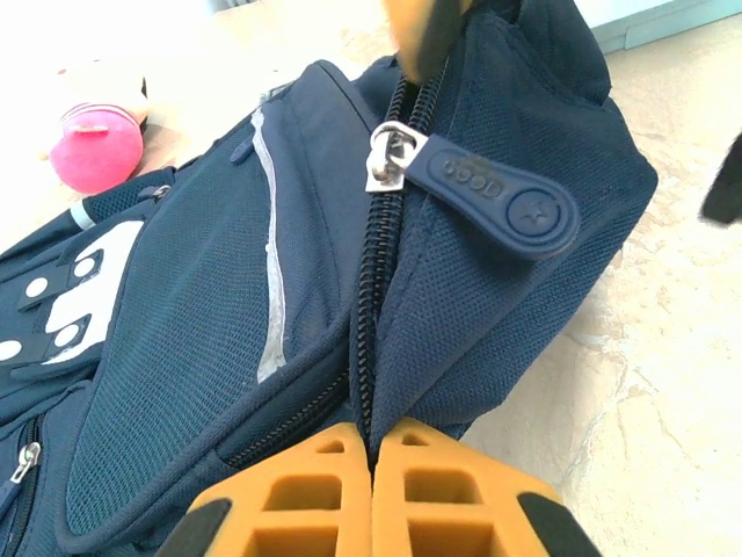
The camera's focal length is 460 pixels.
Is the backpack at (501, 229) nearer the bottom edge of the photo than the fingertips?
no

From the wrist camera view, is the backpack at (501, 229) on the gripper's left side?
no

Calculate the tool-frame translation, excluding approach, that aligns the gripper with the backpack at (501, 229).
0.023 m to the right / 0.043 m up

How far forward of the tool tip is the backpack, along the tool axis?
about 0.012 m

